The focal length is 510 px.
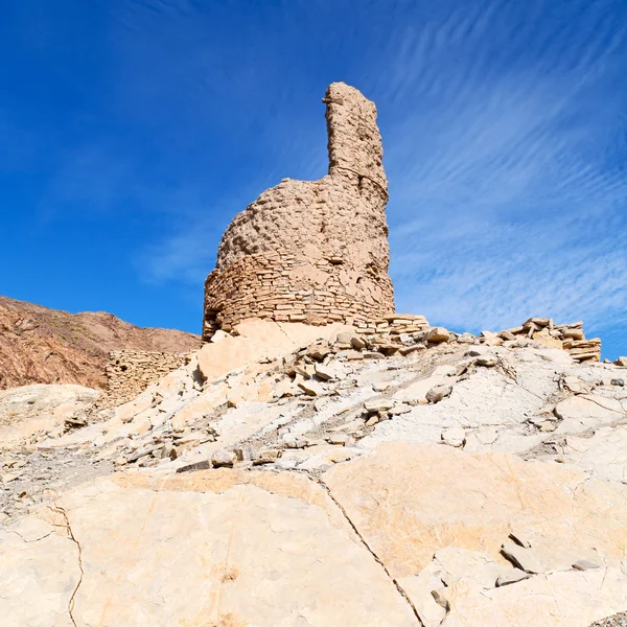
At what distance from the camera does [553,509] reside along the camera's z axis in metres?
3.09

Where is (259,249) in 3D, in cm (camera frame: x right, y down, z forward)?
(-111, -132, 1044)

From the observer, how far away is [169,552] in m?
2.93

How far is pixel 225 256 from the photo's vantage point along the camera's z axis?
11195mm

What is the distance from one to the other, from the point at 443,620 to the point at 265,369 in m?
5.46

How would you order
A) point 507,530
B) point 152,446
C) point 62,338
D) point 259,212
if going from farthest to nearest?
point 62,338, point 259,212, point 152,446, point 507,530

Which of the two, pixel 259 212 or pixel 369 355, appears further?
pixel 259 212

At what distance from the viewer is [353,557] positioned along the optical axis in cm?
278

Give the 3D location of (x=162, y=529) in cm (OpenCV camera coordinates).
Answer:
(-93, 133, 313)

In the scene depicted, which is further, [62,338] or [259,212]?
[62,338]

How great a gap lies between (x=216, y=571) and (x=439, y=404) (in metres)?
2.60

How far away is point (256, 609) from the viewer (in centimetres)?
250

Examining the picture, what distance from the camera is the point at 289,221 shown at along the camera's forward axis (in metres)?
10.4

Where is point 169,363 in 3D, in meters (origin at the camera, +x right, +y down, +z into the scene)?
(-4.57, 1.58, 16.17)

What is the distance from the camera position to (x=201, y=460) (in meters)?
4.29

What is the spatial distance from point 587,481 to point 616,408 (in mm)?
1397

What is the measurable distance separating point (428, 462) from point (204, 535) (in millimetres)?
1607

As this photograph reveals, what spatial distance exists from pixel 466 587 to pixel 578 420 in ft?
7.55

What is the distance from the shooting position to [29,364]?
24.0 meters

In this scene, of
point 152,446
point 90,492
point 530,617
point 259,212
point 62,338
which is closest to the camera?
point 530,617

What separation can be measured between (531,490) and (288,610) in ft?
5.69

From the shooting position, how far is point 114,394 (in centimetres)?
1471
